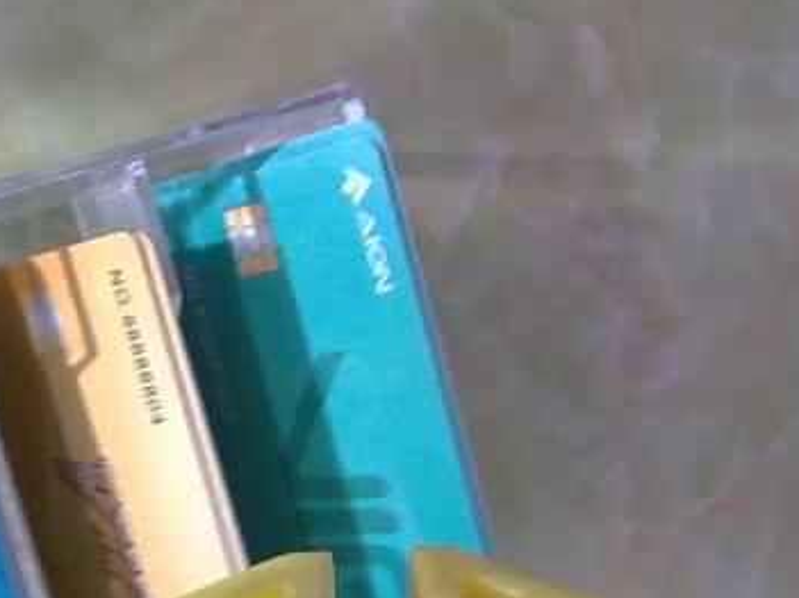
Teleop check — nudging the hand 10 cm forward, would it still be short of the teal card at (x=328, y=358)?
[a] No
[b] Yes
a
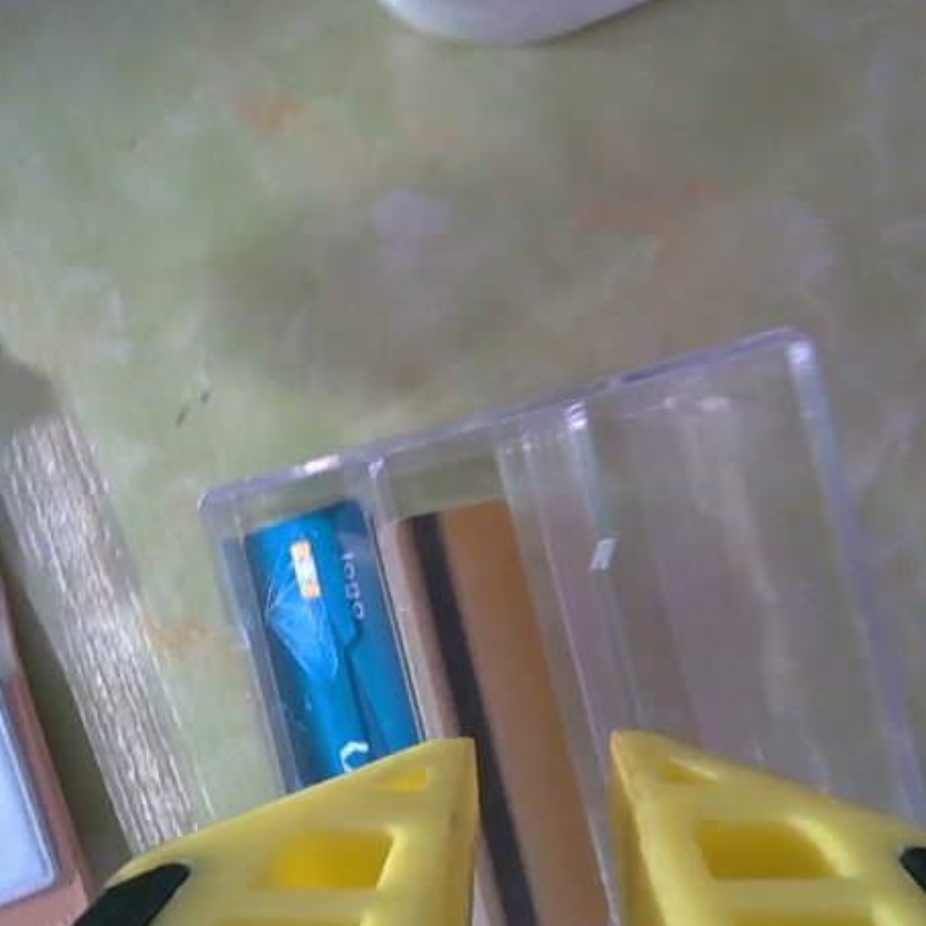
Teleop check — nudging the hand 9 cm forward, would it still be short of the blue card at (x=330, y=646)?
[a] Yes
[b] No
b
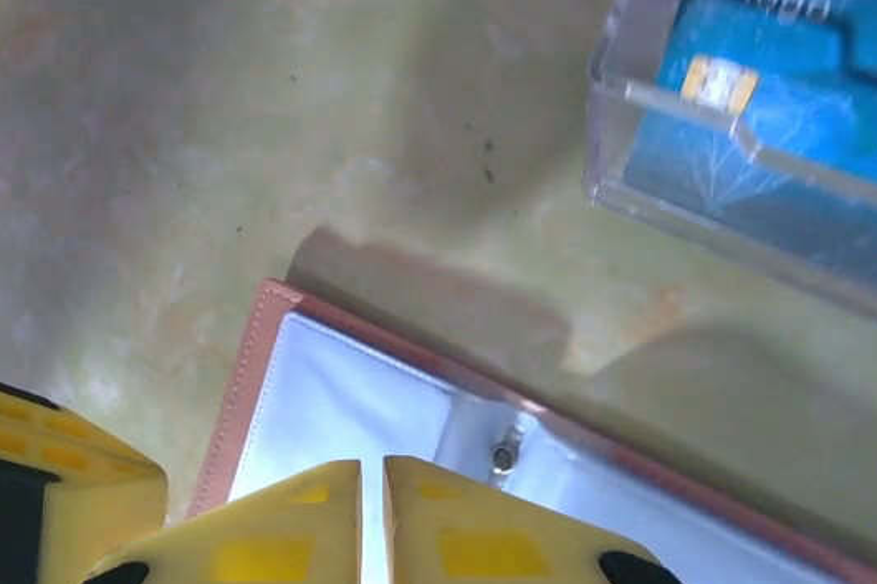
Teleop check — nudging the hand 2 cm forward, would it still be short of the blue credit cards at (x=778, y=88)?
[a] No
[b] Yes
b
